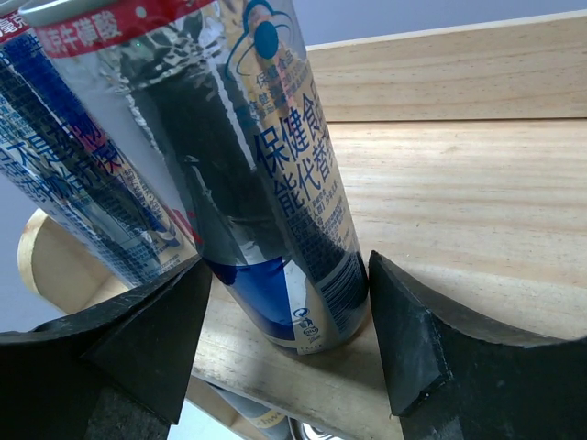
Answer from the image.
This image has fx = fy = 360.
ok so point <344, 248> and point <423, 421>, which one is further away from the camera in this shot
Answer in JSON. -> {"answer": "point <344, 248>"}
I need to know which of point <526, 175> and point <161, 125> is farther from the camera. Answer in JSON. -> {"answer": "point <526, 175>"}
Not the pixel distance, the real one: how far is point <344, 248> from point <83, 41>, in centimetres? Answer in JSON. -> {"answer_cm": 8.8}
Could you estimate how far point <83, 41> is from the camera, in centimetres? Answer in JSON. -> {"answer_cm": 6.5}
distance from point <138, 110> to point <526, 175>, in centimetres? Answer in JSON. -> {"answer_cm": 17.7}
